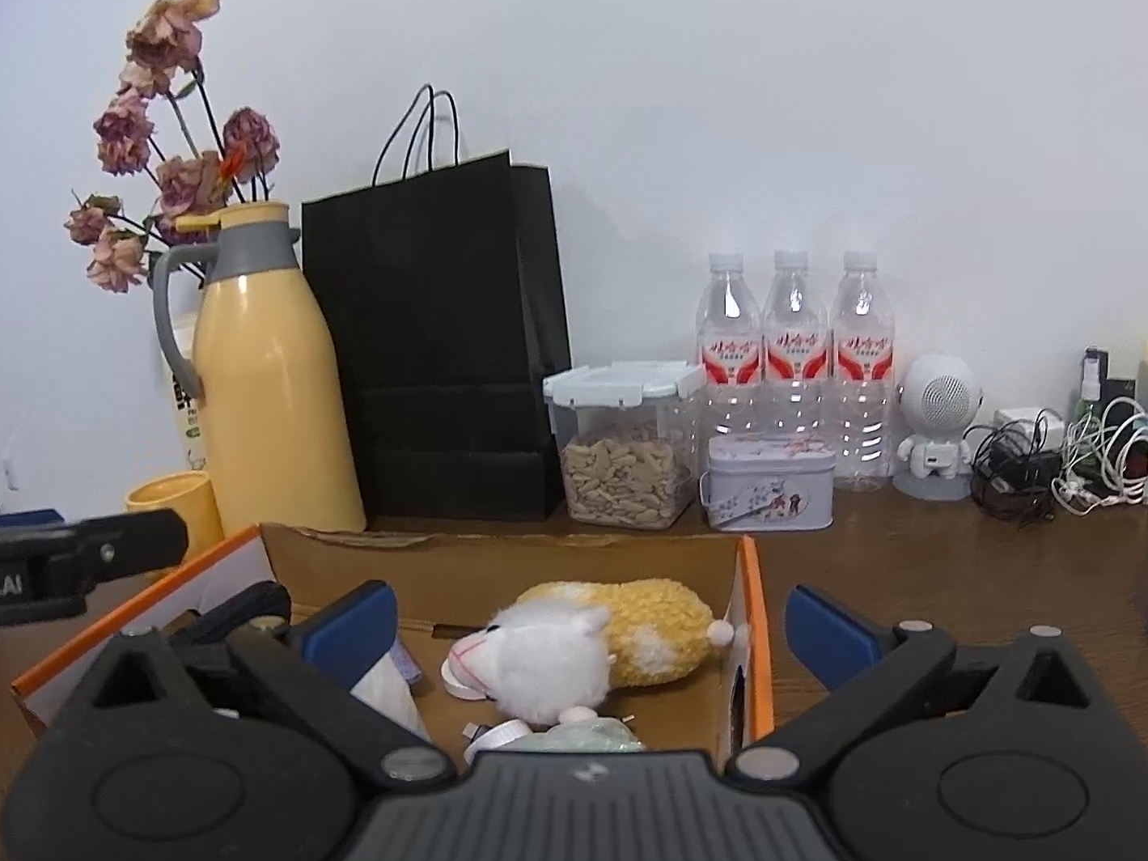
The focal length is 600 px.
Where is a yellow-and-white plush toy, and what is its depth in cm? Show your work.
Pixel: (662, 629)
Endpoints: (624, 582), (627, 686)
Span in the image = sqrt((627 - 624)^2 + (686 - 582)^2) = 104 px
Real span ≈ 5.1 cm
Distance from the camera = focal length * real span / span in the image = 600 * 5.1 / 104 = 29.4 cm
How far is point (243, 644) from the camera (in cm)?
7.7
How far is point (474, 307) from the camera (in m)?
0.51
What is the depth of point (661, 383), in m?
0.46
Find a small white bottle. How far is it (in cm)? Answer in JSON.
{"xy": [796, 333], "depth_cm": 51.1}
